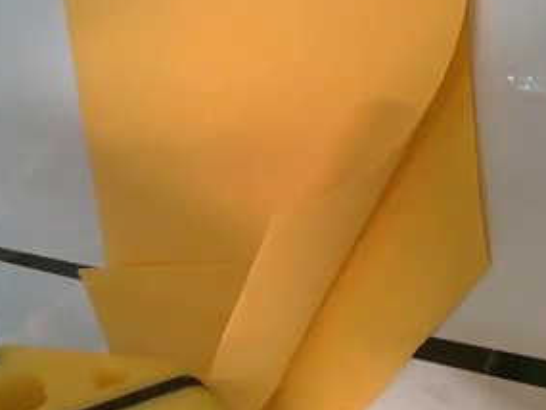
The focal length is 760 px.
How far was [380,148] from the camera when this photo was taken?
112mm

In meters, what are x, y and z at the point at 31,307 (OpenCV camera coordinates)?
(-0.064, 0.027, 0.205)

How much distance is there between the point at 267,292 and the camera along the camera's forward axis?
0.127 metres

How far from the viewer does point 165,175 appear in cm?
15.2

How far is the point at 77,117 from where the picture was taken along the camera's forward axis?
0.174 m

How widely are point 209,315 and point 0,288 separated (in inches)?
3.71

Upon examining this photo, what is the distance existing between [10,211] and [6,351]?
8.2 cm

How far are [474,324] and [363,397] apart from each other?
0.084 ft

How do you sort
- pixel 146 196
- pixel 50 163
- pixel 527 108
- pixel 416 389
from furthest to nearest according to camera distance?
pixel 50 163
pixel 146 196
pixel 416 389
pixel 527 108

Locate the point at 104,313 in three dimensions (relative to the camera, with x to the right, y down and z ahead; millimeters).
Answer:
(-38, 24, 174)

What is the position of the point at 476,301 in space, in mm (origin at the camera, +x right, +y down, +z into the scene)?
(28, 13, 104)

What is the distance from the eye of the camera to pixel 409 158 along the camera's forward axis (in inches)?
4.25

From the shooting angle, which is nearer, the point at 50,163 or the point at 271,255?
the point at 271,255

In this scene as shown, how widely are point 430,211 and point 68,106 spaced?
0.330 ft

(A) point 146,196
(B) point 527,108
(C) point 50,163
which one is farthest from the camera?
(C) point 50,163

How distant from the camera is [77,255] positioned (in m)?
0.183

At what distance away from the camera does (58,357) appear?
0.128 metres

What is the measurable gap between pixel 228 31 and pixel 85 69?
0.160 feet

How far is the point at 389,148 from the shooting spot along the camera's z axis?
0.361 ft

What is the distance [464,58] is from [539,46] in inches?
0.43

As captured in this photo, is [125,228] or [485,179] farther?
[125,228]

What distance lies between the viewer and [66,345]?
194 mm

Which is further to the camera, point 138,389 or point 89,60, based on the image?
point 89,60
